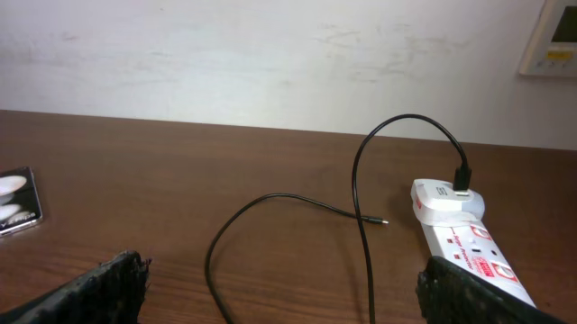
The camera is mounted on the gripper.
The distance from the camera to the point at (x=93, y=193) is 0.417 m.
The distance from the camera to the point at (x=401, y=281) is 0.296 m.
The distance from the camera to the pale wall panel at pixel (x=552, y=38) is 0.479 m.
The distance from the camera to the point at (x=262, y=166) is 0.495 m.
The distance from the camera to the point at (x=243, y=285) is 0.289 m.
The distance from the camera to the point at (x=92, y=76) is 0.634 m.
